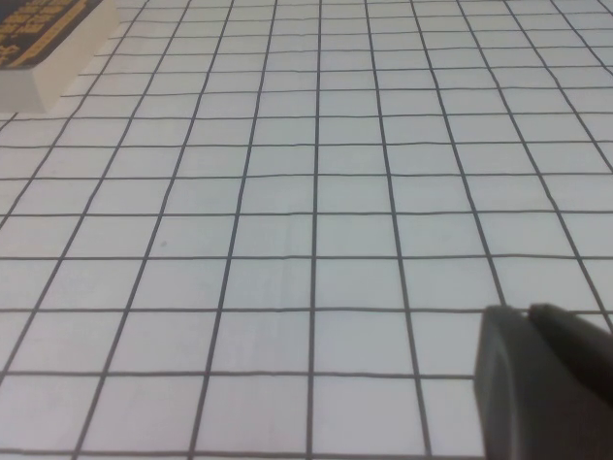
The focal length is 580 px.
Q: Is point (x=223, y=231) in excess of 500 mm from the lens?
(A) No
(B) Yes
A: (A) No
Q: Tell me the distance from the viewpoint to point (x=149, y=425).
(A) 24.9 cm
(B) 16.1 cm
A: (A) 24.9 cm
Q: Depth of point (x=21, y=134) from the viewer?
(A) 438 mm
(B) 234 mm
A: (A) 438 mm
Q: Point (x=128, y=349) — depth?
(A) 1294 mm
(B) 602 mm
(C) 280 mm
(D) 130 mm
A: (C) 280 mm
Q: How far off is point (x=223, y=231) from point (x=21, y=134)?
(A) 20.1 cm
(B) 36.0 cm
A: (A) 20.1 cm
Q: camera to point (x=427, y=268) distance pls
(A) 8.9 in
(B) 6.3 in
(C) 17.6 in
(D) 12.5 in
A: (D) 12.5 in
